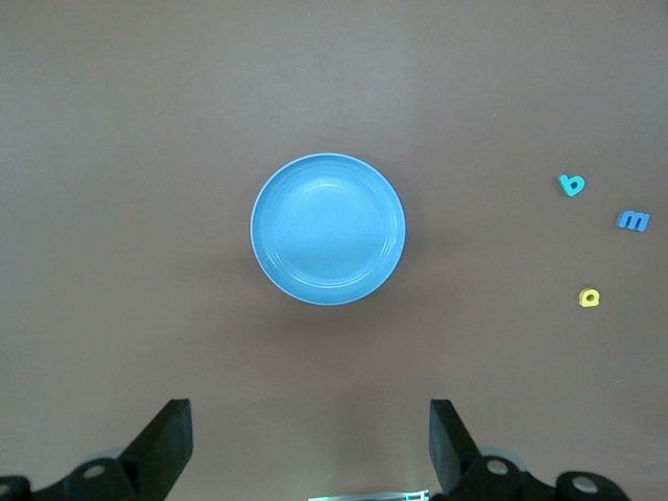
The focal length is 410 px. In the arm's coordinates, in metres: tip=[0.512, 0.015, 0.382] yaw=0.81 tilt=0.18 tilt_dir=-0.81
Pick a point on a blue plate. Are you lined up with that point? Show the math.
Blue plate: at (328, 224)
Where the gripper would land: (331, 225)
Gap right in the image ≈ -0.004 m
Gap up in the image ≈ 0.000 m
Image right, in the arm's axes = (cos(yaw), sin(yaw)) = (cos(0.81), sin(0.81)) = (0.689, 0.724)
Image up, in the arm's axes = (-sin(yaw), cos(yaw)) = (-0.724, 0.689)
Move = gap right · image right + gap up · image up = -0.004 · (0.689, 0.724) + 0.000 · (-0.724, 0.689) = (-0.003, -0.003) m
Goal = tip + move = (0.512, 0.015) + (-0.003, -0.003) = (0.509, 0.012) m
Length of the move = √((-0.003)² + (-0.003)²) = 0.004 m
Lined up (within 0.02 m)? 0.004 < 0.02, so yes
